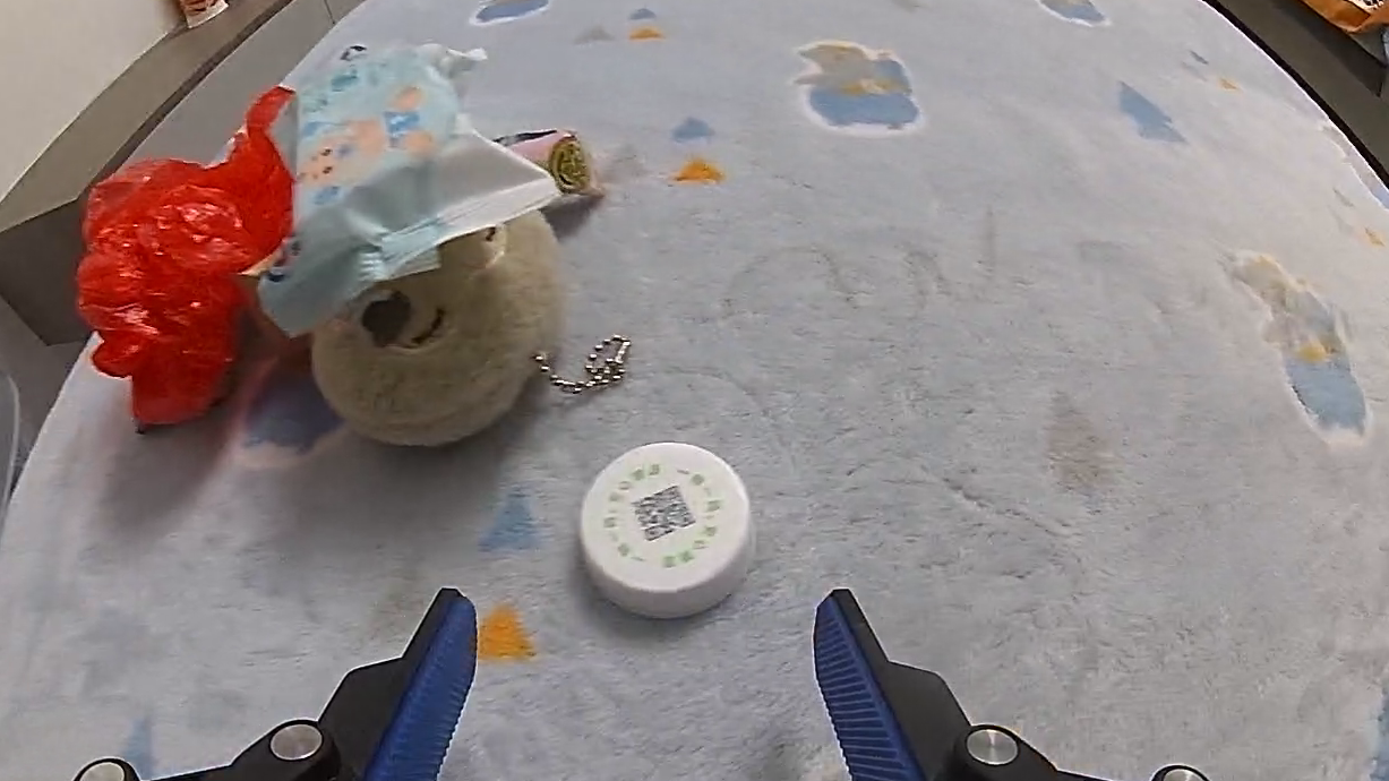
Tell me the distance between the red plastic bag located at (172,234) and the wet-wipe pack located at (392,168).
Approximately 9 centimetres.

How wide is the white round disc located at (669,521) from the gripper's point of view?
Approximately 4 centimetres.

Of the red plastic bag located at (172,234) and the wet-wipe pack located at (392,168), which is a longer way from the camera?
The red plastic bag.

